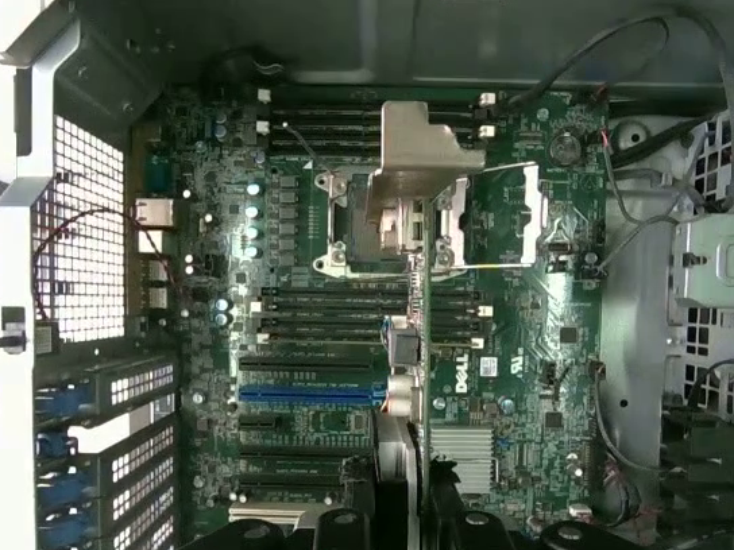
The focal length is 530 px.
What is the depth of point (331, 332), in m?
0.360
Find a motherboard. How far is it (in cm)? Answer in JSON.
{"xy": [286, 312], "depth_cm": 36.0}
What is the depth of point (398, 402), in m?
0.162
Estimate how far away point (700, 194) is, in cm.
35.0
